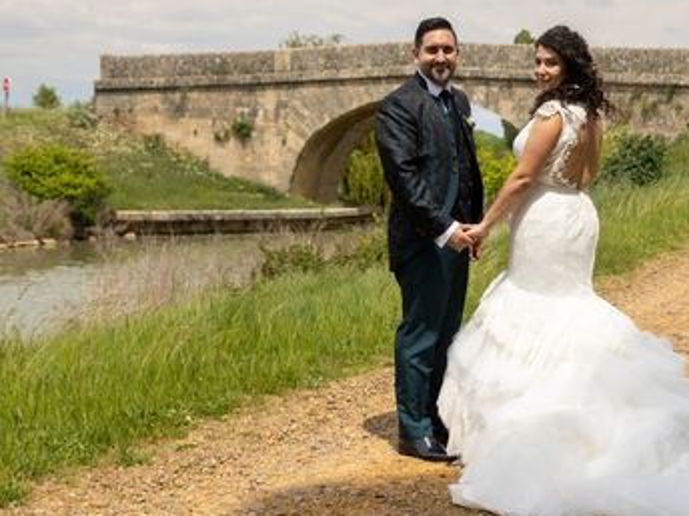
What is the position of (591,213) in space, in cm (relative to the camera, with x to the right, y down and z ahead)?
(106, -19, 557)

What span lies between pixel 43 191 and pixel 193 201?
433 centimetres

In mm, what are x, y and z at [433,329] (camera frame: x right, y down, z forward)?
(391, 311, 5735)

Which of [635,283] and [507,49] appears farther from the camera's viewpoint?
[507,49]

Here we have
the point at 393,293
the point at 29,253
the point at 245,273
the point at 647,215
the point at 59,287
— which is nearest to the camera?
the point at 393,293

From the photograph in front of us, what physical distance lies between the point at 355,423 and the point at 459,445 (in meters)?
1.01

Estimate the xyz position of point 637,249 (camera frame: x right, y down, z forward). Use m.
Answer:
(2.63, -0.08, 11.58)

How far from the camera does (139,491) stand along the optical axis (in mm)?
5477

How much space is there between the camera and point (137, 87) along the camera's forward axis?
37047 mm

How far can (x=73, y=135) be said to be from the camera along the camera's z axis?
36638mm

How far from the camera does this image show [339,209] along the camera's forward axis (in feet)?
112

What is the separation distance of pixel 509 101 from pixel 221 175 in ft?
32.0

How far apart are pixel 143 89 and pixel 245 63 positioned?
3.49m

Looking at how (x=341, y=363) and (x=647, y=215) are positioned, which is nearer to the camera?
(x=341, y=363)

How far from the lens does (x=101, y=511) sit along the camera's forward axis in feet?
17.2

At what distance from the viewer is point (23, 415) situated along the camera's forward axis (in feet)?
20.3

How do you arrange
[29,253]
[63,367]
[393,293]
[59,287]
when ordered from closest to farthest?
1. [63,367]
2. [393,293]
3. [59,287]
4. [29,253]

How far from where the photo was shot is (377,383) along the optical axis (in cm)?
728

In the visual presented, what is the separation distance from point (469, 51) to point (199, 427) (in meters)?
25.1

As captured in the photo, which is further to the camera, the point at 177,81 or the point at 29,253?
the point at 177,81

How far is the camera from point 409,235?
18.6ft

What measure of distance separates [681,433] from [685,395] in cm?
20

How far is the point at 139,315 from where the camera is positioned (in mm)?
8463
